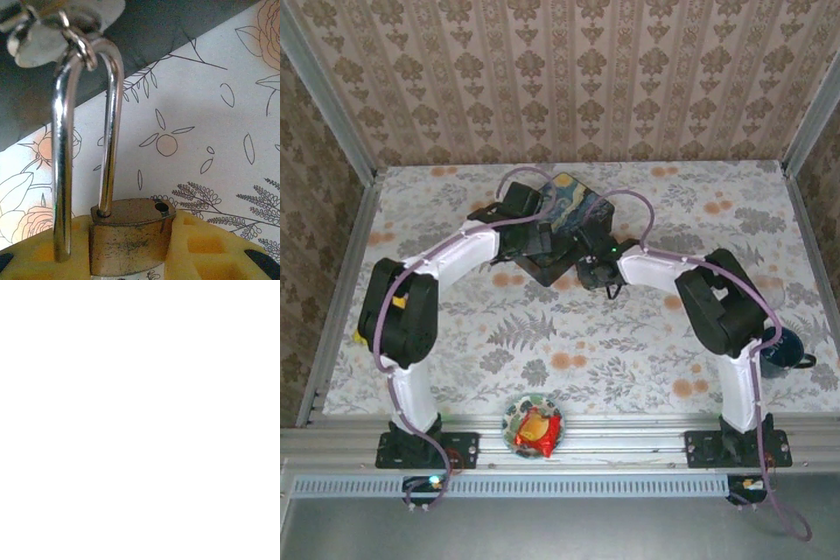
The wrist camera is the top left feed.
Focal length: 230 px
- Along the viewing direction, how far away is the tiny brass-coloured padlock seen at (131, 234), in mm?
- The tiny brass-coloured padlock seen at (131, 234) sits about 76 millimeters away.
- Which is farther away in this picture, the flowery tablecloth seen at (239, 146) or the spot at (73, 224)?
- The more distant is the flowery tablecloth seen at (239, 146).
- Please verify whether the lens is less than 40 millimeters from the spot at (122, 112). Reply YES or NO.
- NO.
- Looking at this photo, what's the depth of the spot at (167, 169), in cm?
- 9.8 centimeters or so.
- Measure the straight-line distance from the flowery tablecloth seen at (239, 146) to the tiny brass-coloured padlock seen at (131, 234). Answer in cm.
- Best guess: 5.8 centimeters.
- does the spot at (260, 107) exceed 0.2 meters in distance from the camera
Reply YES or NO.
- NO.
